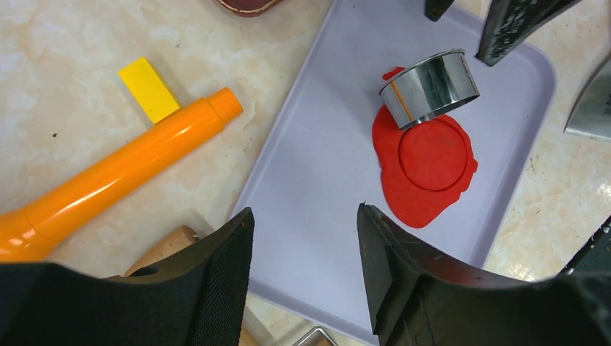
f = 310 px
[request] Sweeping your eyes across from the right edge, would the orange cylinder near [37, 226] be seen before or after the midpoint?
[reply] after
[request] Scanning upward from the bottom edge of the image, which of the yellow block near [155, 99] or the wooden rolling pin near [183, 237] do you hit last?
[reply] the yellow block
[request] To swap the orange cylinder near [37, 226] and the yellow block near [155, 99], which way should someone at the camera slide the orange cylinder near [37, 226], left or right?
[reply] right
[request] If the photo were rotated 90 degrees clockwise, which would be further right: the orange cylinder near [37, 226] or the yellow block near [155, 99]?
[reply] the yellow block
[request] If the gripper visits the wooden rolling pin and then comes home, is the homeward part of the trip rightward as seen from the wrist camera?
[reply] yes
[request] If the camera wanted to lean toward the wooden rolling pin, which way would it lean, left or right?
[reply] left
